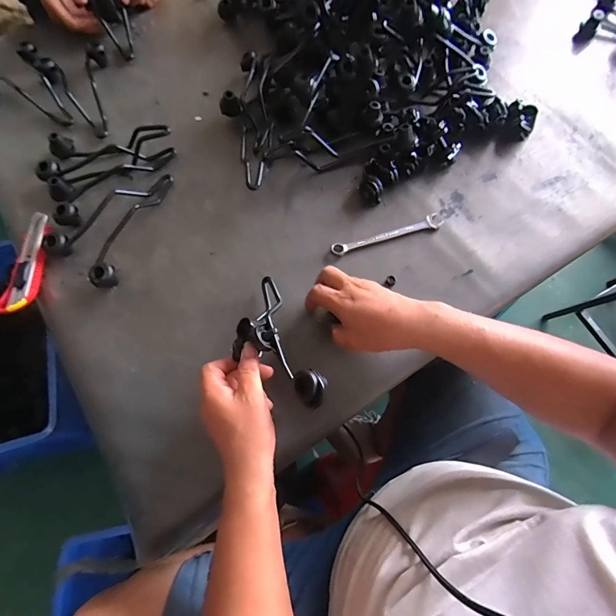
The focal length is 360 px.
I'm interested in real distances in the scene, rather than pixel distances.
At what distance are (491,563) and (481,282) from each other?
334mm

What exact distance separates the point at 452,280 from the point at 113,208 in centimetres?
50.8

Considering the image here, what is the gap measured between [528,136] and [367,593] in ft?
2.21

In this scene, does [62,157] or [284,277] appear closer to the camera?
[284,277]

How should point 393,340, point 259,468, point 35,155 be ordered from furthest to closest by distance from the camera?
1. point 35,155
2. point 393,340
3. point 259,468

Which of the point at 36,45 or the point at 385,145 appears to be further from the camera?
the point at 36,45

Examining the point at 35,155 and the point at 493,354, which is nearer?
the point at 493,354

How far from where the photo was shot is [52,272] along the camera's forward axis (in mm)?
525

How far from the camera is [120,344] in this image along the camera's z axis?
47.3 cm

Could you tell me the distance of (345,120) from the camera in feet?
1.91

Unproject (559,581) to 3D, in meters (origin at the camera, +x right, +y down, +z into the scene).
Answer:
(0.173, 0.188, 0.236)

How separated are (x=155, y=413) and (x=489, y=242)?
50.5 centimetres

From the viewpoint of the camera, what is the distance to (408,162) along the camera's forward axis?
542 millimetres

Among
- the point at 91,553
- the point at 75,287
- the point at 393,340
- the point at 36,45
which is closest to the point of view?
the point at 393,340

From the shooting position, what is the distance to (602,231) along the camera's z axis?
1.715 ft

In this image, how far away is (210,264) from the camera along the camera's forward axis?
52.3cm

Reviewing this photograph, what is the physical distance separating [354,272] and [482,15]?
23.06 inches

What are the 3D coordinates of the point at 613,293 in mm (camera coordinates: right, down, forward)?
(946, -46, 1084)

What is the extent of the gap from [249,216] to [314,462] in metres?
0.84

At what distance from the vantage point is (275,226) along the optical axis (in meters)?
0.54

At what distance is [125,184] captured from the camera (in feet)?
1.90

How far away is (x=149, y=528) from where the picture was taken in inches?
16.09

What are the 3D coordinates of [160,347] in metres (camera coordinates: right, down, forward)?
(-0.191, 0.051, 0.476)
